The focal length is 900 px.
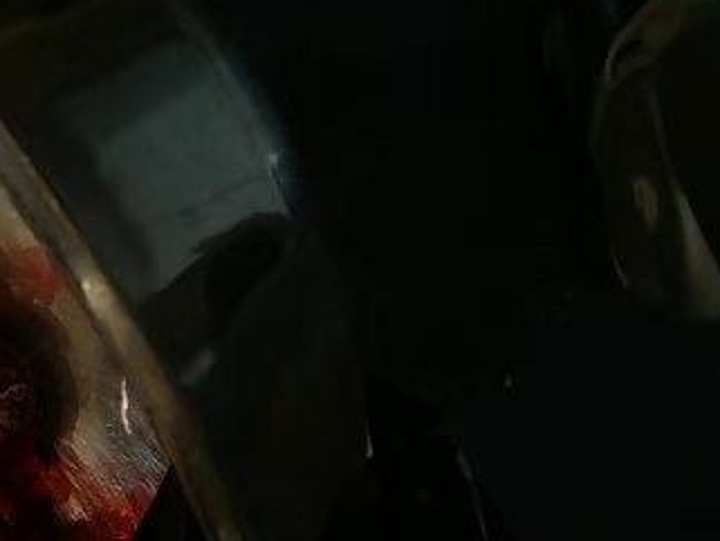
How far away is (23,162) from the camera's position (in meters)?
0.06

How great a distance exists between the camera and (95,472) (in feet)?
0.49

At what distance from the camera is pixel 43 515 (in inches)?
6.22

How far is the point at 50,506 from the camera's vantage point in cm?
15.7

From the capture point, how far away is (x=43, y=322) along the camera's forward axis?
139 millimetres

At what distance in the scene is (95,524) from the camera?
0.16 metres

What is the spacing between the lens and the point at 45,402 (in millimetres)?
145
